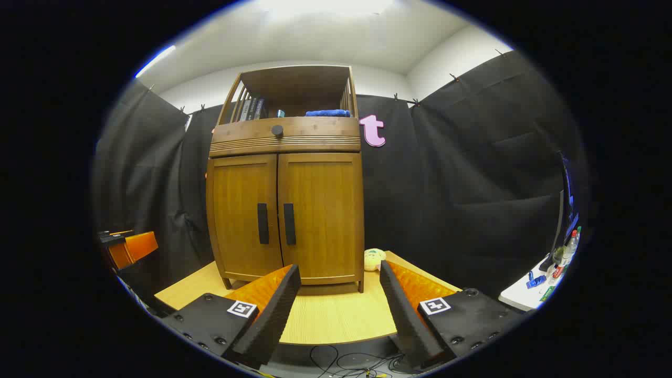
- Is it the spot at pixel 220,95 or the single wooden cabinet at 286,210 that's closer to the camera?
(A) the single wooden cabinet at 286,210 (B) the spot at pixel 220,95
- A
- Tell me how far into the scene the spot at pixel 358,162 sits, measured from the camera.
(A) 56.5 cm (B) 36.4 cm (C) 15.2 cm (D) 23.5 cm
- A
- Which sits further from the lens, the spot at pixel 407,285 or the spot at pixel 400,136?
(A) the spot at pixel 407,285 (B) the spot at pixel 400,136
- B
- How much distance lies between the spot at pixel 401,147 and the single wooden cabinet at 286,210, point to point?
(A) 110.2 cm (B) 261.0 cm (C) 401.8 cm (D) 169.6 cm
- A
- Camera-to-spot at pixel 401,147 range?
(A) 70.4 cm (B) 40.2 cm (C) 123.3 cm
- C
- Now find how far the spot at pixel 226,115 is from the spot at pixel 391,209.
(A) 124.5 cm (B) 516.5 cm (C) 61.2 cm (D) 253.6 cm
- A
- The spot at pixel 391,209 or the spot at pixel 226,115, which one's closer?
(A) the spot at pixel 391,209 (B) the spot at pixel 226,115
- B
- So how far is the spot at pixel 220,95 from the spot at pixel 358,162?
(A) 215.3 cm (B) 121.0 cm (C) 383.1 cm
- A
